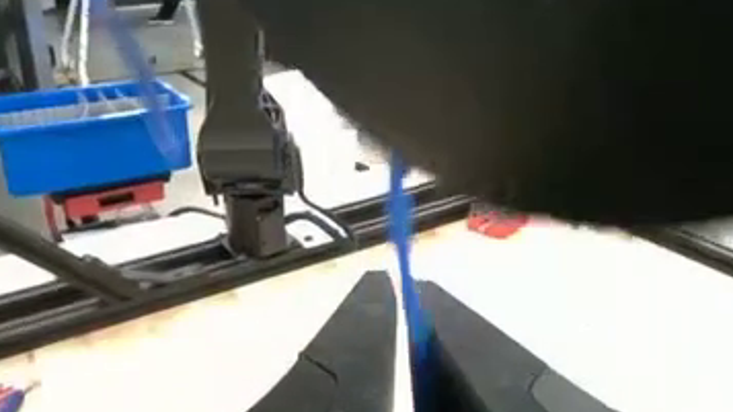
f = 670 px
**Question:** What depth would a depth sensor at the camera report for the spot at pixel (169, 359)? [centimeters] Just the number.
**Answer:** 52

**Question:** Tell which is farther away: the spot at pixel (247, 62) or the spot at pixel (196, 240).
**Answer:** spot at pixel (196, 240)

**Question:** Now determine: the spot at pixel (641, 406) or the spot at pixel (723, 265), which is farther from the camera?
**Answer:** spot at pixel (723, 265)

